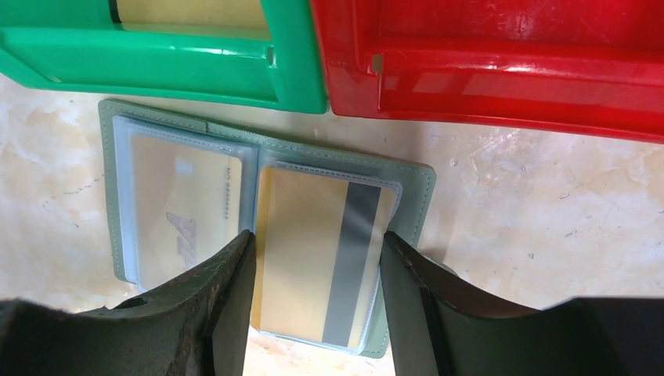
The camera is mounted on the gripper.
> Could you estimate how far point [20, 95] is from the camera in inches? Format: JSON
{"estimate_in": 6.6}
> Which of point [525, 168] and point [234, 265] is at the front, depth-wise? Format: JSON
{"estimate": "point [234, 265]"}
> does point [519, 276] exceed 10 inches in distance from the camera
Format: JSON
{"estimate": false}
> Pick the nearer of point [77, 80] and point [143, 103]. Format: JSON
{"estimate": "point [77, 80]"}
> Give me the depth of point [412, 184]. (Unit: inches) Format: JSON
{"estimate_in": 5.6}
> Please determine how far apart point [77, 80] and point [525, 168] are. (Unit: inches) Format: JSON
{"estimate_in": 6.8}
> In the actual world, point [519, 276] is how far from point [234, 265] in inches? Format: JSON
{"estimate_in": 4.9}
